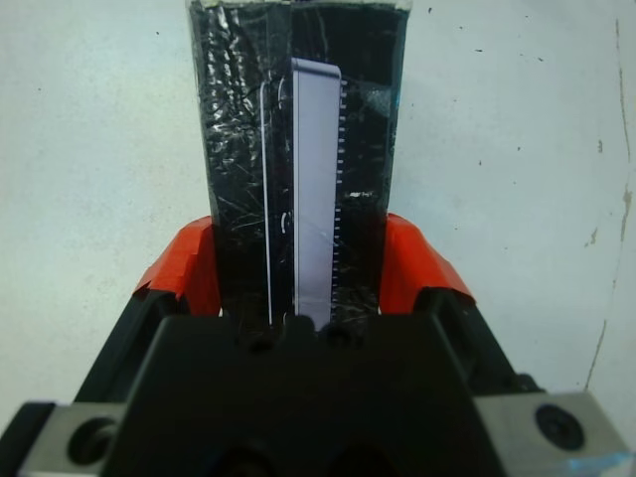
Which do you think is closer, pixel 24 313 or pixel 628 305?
pixel 24 313

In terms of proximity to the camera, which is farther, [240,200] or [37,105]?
[37,105]

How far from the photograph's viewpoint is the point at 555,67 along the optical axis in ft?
0.525

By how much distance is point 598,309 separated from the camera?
0.164 meters

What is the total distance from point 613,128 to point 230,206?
22.2cm

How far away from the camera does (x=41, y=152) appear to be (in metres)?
0.126

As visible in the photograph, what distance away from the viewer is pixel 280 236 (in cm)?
10.2

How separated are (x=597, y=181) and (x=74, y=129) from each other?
10.51 inches

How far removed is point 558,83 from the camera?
160mm

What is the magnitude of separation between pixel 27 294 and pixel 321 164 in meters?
0.136

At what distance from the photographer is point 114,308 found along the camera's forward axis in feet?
0.429

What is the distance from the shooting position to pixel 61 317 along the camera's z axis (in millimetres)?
128

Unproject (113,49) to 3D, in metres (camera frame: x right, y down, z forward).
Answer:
(-0.081, -0.088, 0.129)

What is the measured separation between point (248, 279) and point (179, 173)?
62mm

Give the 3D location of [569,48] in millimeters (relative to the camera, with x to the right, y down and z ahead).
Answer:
(153, -114, 162)

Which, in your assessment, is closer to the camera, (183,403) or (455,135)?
(183,403)

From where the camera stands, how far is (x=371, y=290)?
11.0 centimetres

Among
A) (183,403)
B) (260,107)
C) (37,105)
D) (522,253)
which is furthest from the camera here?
(522,253)

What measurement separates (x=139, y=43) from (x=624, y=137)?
26.4cm

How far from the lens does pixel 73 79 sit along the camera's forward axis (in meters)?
0.127

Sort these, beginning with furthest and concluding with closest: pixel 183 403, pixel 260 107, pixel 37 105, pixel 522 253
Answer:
pixel 522 253
pixel 37 105
pixel 260 107
pixel 183 403

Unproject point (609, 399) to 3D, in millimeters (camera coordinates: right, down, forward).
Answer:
(181, 87, 166)

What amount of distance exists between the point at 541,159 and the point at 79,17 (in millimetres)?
234
